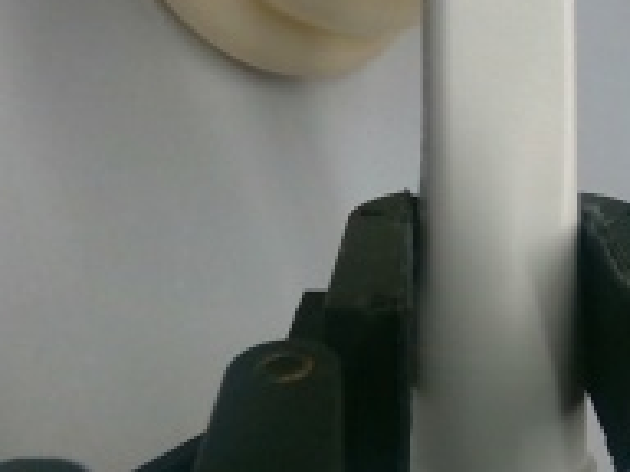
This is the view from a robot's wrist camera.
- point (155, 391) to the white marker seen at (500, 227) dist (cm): 14.1
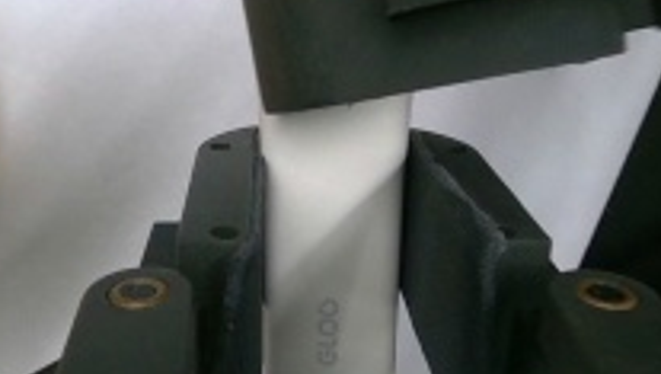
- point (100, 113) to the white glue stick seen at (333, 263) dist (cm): 13.2
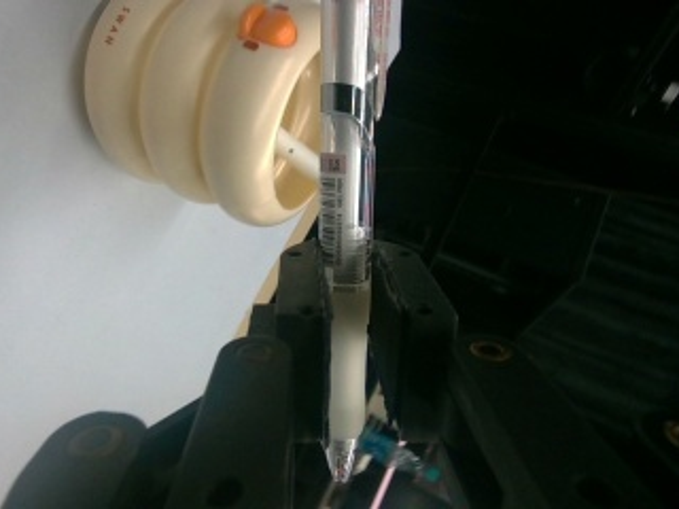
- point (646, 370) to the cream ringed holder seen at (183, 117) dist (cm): 280.1
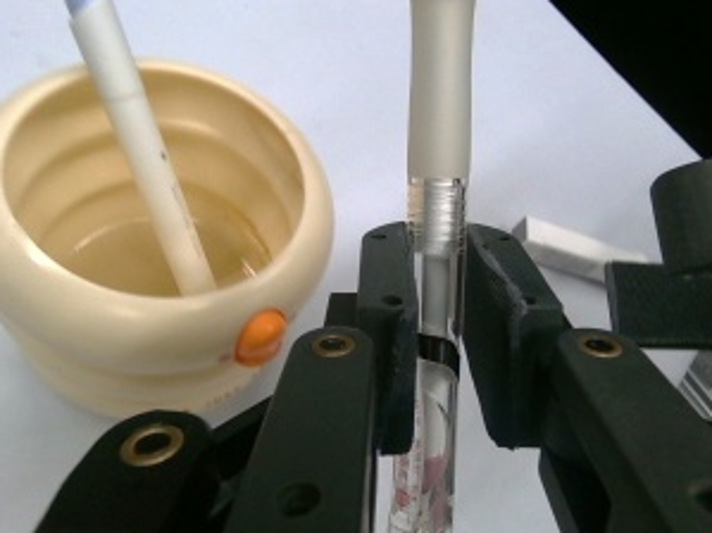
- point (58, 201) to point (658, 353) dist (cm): 33.9
